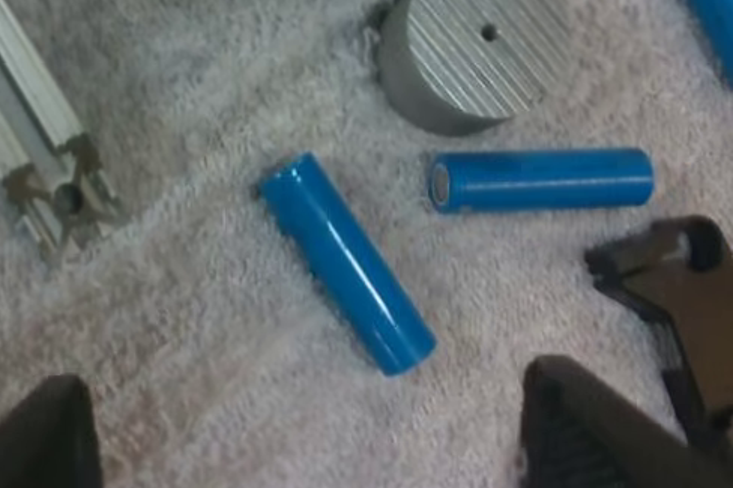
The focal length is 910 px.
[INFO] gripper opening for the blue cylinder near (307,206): 0.017 m.
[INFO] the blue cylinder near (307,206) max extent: 0.064 m.
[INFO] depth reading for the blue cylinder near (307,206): 0.251 m.
